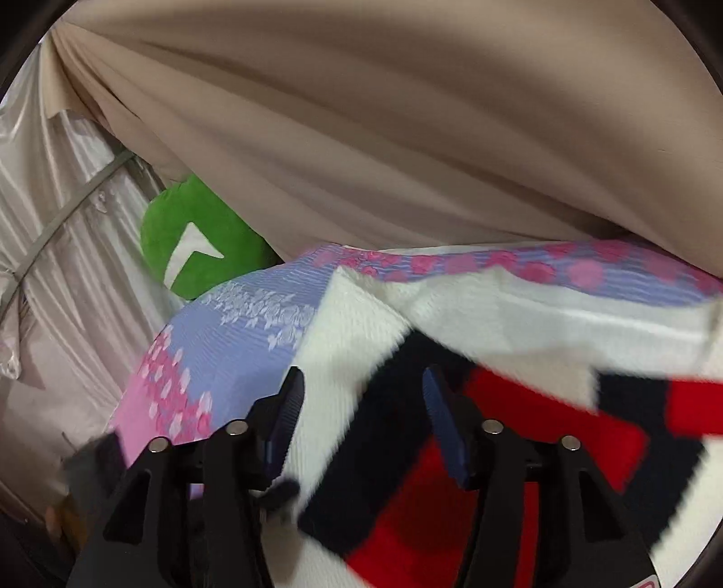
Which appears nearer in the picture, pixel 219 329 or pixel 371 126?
pixel 371 126

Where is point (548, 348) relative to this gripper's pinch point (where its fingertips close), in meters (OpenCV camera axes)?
(0.114, -0.008, 0.014)

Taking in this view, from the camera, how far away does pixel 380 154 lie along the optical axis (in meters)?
0.241

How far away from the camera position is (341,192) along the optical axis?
0.317 m

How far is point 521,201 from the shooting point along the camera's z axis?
0.217m

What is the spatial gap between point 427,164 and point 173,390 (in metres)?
0.493

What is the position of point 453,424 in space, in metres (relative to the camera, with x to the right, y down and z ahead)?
(0.031, 0.041, 0.085)

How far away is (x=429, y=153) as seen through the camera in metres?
0.211

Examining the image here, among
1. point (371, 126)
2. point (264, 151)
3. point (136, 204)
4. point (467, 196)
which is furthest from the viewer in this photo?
point (136, 204)

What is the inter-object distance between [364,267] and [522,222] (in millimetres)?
189

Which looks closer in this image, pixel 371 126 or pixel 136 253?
pixel 371 126

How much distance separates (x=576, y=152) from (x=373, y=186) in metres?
0.208

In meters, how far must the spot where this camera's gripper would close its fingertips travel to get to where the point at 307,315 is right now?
0.175

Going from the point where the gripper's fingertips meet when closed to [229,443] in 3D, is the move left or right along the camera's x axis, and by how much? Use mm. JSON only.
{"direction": "left", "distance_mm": 42}

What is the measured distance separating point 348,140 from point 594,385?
28.3 centimetres

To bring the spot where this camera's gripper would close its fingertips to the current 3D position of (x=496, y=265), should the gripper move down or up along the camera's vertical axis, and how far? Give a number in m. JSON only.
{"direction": "up", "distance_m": 0.070}

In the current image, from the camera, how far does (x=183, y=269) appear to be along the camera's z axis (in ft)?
1.856

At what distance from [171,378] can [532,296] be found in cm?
54.3

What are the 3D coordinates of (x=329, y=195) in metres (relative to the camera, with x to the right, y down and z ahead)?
(-0.042, -0.136, 0.334)

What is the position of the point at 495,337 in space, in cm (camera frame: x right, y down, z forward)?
(8.7, 2.3, 16.9)

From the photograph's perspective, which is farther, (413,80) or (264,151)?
(264,151)

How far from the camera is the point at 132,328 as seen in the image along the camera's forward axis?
1.805ft

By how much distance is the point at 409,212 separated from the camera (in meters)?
0.298

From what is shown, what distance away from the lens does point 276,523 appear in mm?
121

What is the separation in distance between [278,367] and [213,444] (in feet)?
0.668

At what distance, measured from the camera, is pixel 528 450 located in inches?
2.73

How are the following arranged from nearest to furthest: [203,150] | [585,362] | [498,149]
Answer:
[585,362]
[498,149]
[203,150]
